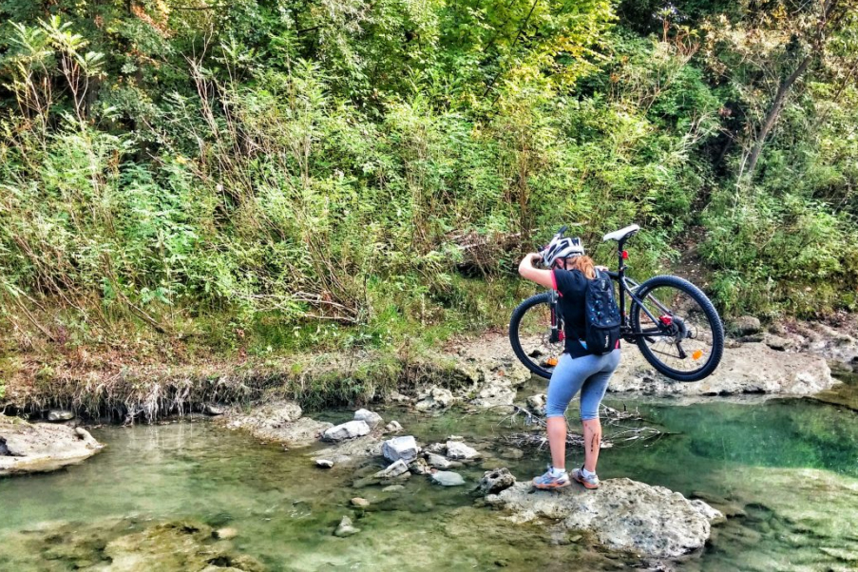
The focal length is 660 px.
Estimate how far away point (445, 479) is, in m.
5.941
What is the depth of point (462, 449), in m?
6.504
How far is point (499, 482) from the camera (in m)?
5.637
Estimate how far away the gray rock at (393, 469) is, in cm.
613.7
